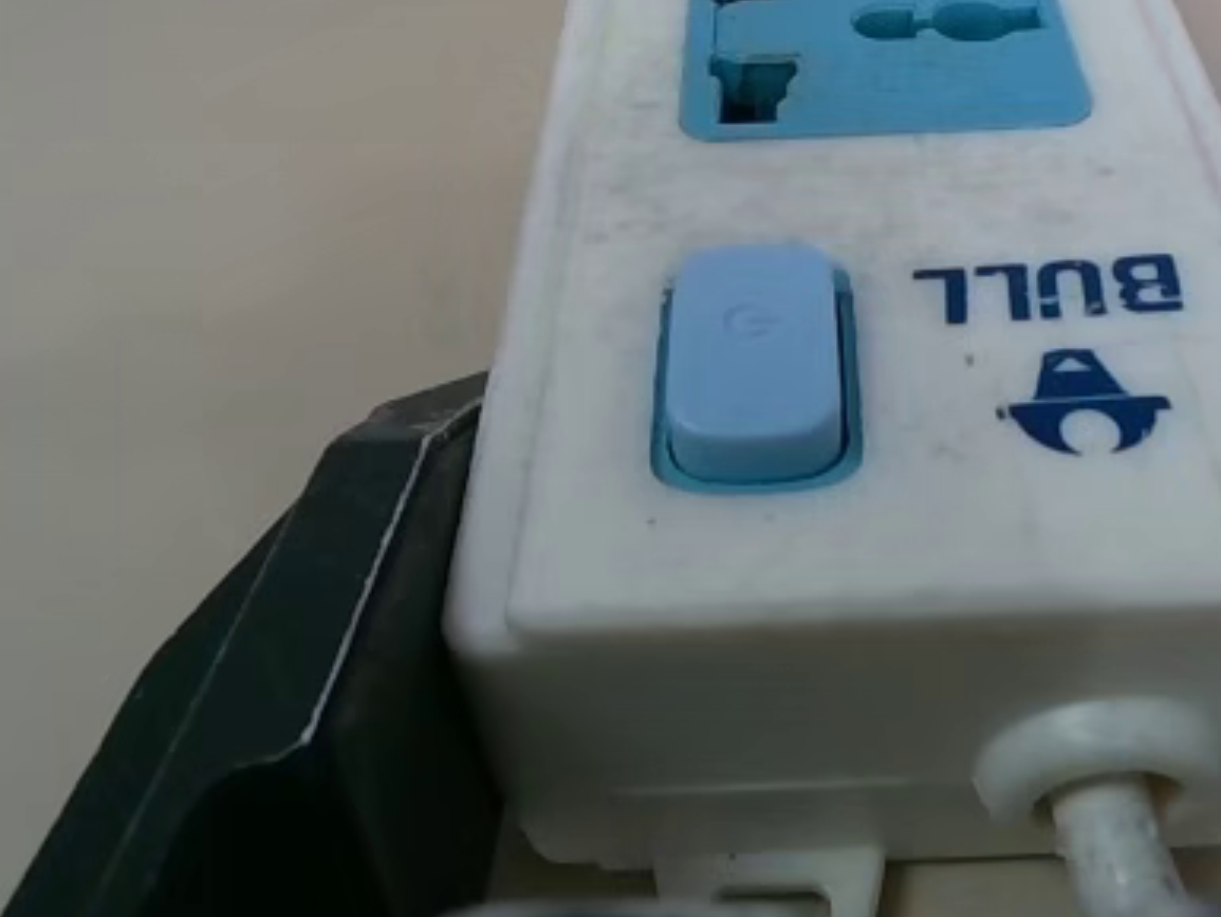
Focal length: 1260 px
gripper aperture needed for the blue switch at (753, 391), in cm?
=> 1.0 centimeters
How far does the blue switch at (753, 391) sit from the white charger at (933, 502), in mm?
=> 12 millimeters
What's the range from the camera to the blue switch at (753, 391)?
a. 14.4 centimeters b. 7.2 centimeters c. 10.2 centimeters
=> b
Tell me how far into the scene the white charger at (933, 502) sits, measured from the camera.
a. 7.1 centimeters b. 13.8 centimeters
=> a
